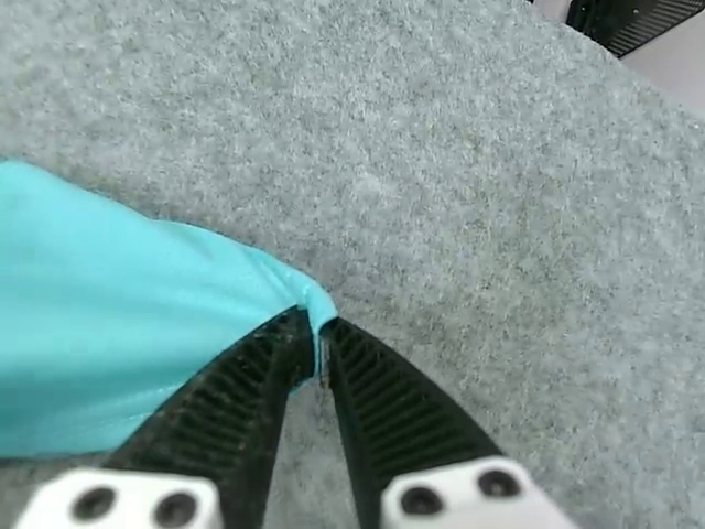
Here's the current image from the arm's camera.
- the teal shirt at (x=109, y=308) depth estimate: 139mm.
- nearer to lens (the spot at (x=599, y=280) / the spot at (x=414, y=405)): The spot at (x=414, y=405).
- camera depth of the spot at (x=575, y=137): 214mm.
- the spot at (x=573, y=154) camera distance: 212mm.
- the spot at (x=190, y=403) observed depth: 96mm.
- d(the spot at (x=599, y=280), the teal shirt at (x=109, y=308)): 183mm.
